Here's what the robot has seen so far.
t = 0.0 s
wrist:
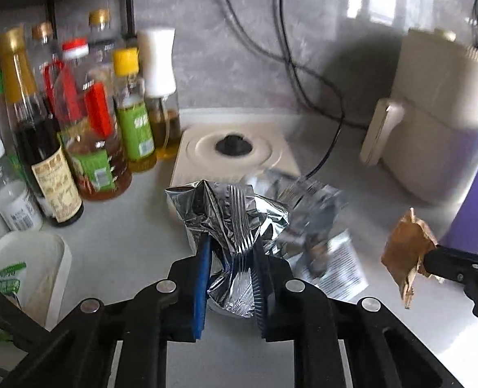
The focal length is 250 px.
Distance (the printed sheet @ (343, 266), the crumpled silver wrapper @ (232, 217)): 14 cm
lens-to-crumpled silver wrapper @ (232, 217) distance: 12 cm
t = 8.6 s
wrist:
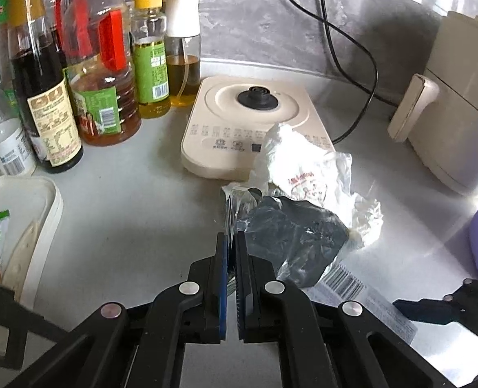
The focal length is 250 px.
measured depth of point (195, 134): 26 cm
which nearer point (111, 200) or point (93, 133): point (111, 200)
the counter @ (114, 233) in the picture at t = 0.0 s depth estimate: 27 cm
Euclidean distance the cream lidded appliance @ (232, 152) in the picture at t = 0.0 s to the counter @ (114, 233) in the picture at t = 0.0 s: 20 cm
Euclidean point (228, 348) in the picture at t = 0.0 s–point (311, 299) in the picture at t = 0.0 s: 15 cm
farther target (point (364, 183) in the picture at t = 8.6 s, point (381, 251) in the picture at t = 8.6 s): point (364, 183) in the picture at t = 8.6 s
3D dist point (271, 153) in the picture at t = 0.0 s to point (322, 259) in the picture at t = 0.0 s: 22 cm
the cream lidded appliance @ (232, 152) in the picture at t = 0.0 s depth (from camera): 36 cm
